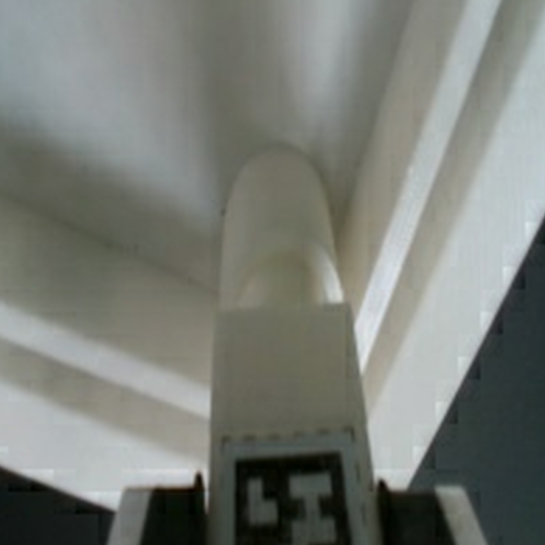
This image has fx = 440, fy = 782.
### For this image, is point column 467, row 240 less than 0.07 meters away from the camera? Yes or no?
no

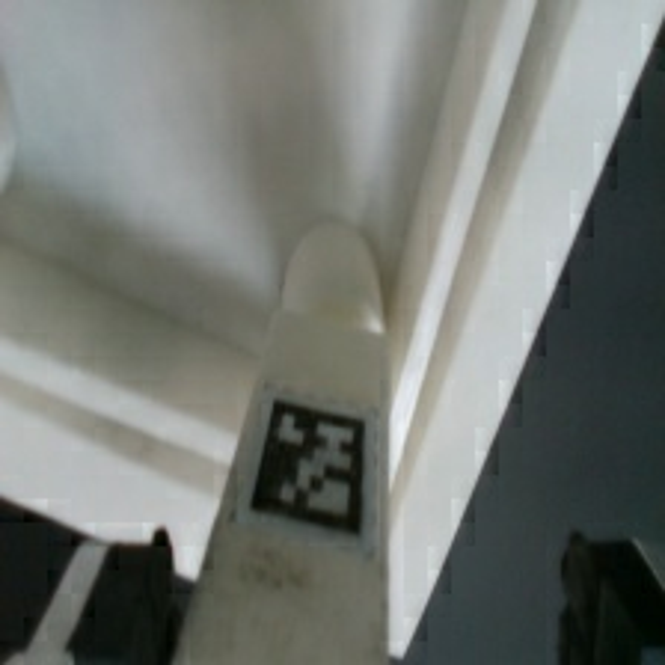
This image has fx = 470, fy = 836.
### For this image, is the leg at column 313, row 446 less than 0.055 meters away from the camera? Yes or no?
no

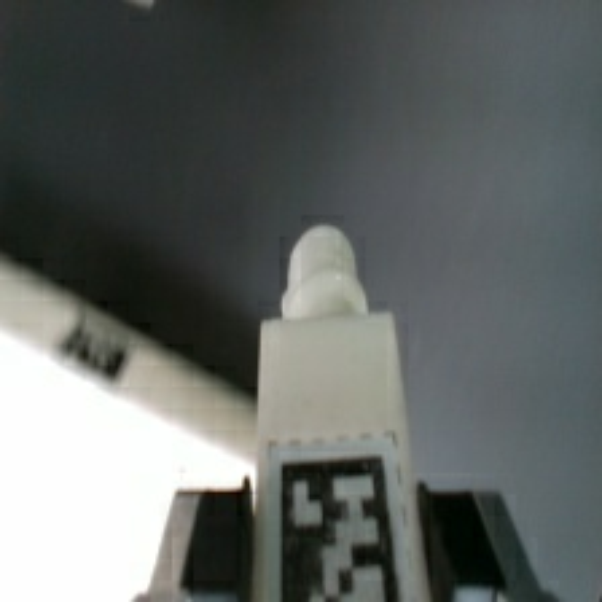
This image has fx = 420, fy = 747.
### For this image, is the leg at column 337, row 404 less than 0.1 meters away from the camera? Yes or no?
yes

